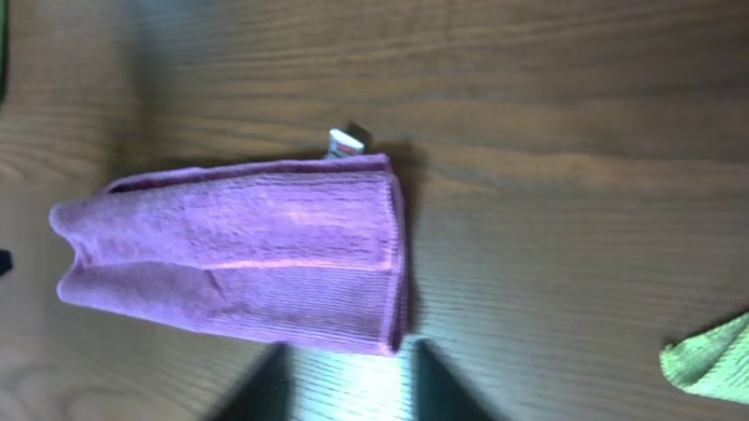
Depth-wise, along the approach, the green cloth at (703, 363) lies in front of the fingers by 0.06 m.
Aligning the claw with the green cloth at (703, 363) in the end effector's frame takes 0.15 m to the right and 0.06 m down.
